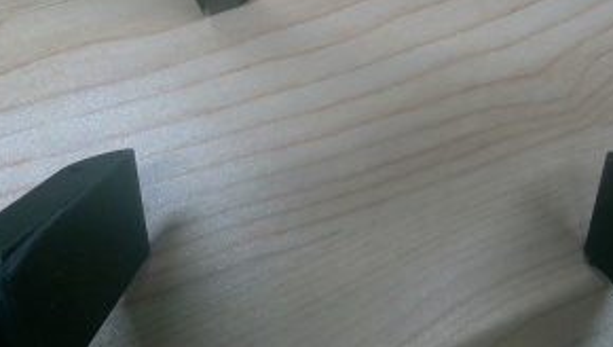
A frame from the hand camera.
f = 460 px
- depth from camera for the spot at (411, 261)
Round it.
- The depth of the spot at (411, 261) is 11 centimetres.
- Need the farther of the spot at (11, 51) and the spot at (540, 223) from the camera.
- Checking the spot at (11, 51) against the spot at (540, 223), the farther from the camera turns out to be the spot at (11, 51).
- Range to the spot at (49, 24)? Round it.
- Relative to the camera, the spot at (49, 24) sits at a depth of 14 centimetres.
- Please determine whether the spot at (45, 267) is closer to the camera than the spot at (580, 96). Answer yes or no.
- Yes.
